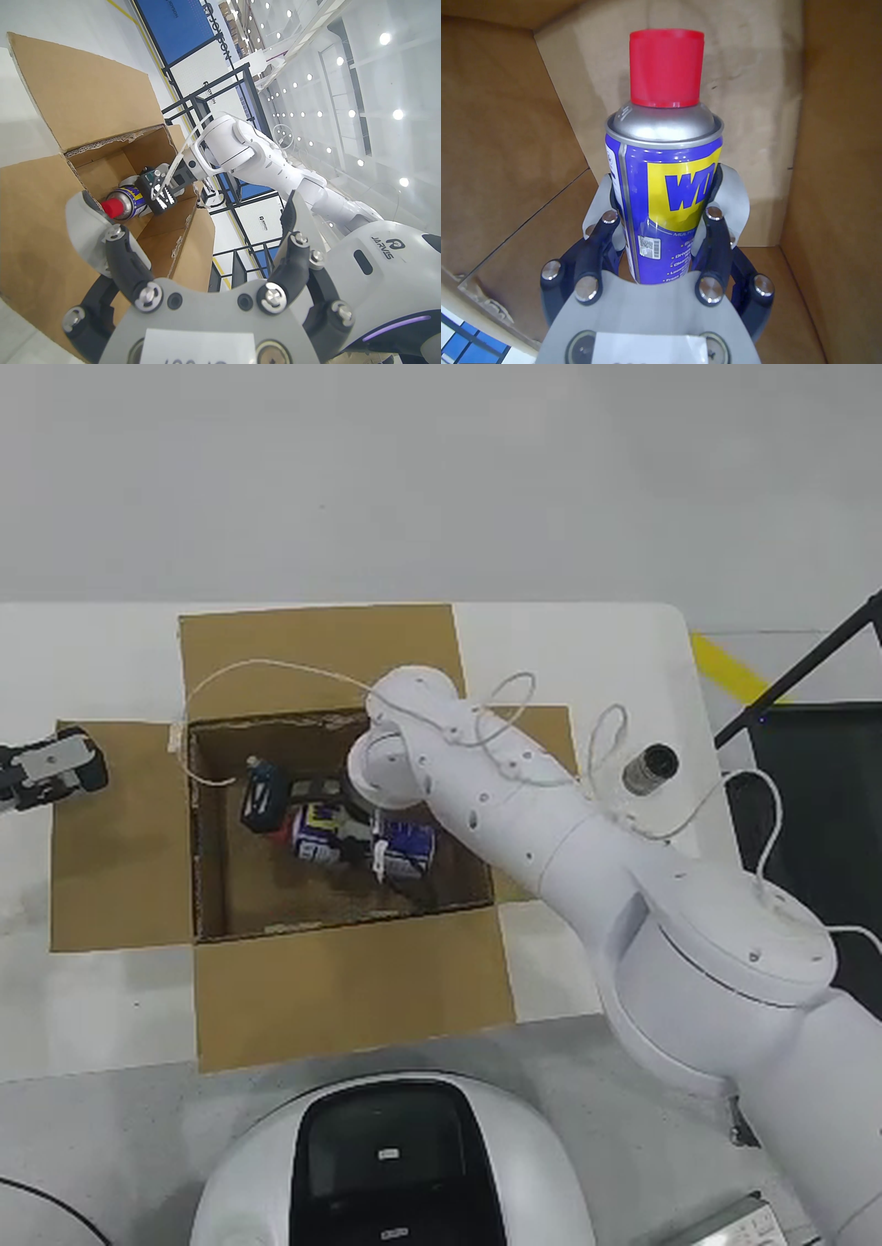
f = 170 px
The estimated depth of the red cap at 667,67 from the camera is 6.3 cm.
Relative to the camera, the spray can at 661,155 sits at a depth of 6.8 cm.
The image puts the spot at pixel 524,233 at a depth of 12.3 cm.
